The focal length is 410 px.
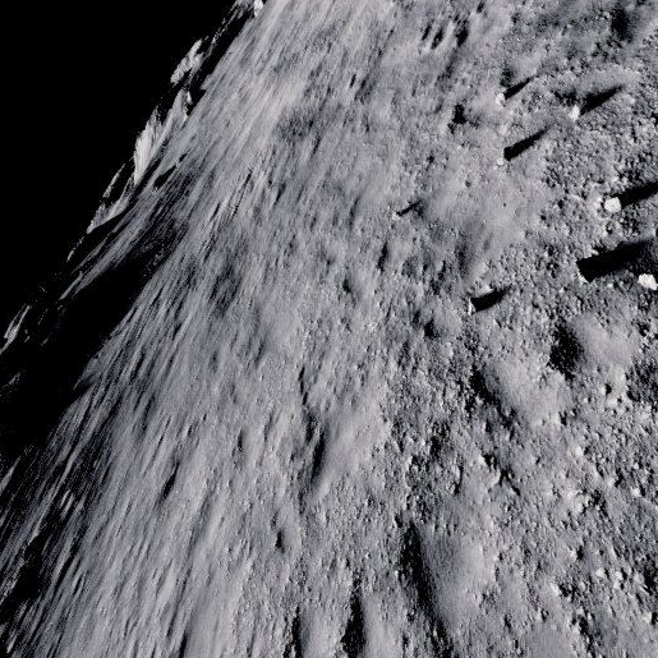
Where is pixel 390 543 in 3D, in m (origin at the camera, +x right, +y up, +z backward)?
(0.76, -2.65, -5.27)

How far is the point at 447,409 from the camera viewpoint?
17.8ft

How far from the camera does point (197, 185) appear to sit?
31.3 m

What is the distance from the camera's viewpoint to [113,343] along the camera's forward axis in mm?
23605

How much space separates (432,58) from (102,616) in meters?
16.2

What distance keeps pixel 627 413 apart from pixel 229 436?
25.9 ft

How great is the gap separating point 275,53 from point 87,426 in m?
35.4

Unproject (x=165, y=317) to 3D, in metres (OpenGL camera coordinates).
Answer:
(-7.51, 0.58, -18.87)

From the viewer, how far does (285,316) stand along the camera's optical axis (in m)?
10.2

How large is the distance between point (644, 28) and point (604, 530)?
6.64 m

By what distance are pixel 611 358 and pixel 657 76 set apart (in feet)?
13.0

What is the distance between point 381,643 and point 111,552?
32.3ft

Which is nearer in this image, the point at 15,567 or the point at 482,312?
the point at 482,312

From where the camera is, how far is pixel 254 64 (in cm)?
4902

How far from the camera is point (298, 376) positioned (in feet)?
28.1

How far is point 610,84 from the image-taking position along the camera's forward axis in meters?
5.57

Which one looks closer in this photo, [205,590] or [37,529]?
[205,590]

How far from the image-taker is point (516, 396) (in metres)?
4.78

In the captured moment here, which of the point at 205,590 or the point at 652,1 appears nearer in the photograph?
the point at 652,1

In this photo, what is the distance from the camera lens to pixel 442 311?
6.22 meters

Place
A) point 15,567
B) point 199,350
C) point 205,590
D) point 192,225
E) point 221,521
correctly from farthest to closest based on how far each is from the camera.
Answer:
point 192,225
point 15,567
point 199,350
point 221,521
point 205,590

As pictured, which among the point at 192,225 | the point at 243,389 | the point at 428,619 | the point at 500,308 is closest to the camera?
the point at 428,619

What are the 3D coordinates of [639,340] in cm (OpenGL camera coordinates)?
(309, -10, -405)
